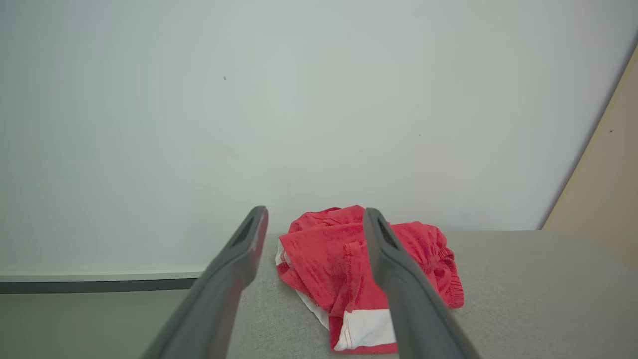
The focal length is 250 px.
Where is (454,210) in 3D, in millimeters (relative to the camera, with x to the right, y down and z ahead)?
(532, 48, 928)

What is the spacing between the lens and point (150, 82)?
49.9 cm

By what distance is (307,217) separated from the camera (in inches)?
16.49

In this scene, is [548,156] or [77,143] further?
[548,156]

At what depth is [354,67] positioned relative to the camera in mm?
599

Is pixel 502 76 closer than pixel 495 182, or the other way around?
pixel 502 76

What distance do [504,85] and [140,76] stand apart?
100.4 centimetres

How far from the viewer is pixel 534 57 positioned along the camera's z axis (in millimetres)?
724

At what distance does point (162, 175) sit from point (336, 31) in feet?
1.763

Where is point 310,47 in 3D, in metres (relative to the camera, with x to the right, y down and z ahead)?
(-0.016, -0.350, 0.555)

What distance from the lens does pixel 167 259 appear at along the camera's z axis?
2.221 ft

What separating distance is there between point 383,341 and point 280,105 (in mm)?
532

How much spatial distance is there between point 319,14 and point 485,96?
570mm

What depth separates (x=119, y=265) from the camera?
64.4cm

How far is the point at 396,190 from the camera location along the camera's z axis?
2.635 ft

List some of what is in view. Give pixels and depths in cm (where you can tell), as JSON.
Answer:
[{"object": "clothing", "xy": [324, 259], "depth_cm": 30.3}, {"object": "beige panel", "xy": [603, 199]}]

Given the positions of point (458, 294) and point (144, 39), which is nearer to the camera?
point (458, 294)

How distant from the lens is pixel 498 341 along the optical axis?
0.279m
